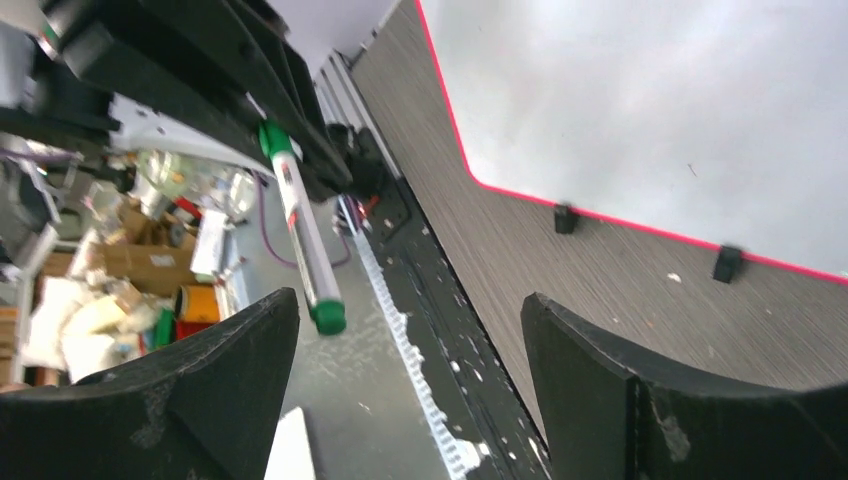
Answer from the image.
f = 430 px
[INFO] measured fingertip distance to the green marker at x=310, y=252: 3.8cm.
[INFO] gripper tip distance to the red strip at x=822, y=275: 30.6cm.
